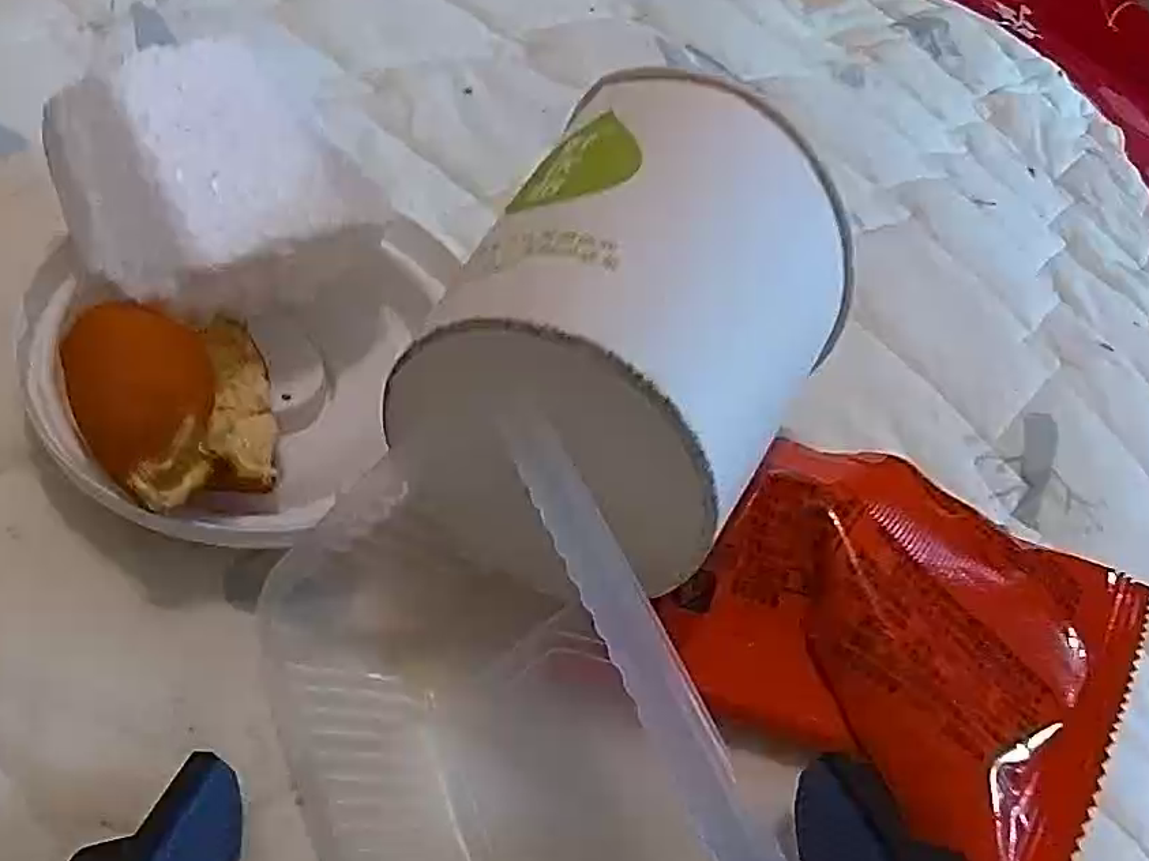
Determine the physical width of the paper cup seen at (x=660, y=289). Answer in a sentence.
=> To grasp the paper cup seen at (x=660, y=289), the gripper must open about 0.051 m.
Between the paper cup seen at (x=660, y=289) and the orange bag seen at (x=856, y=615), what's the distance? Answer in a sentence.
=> The actual distance between the paper cup seen at (x=660, y=289) and the orange bag seen at (x=856, y=615) is close to 0.060 m.
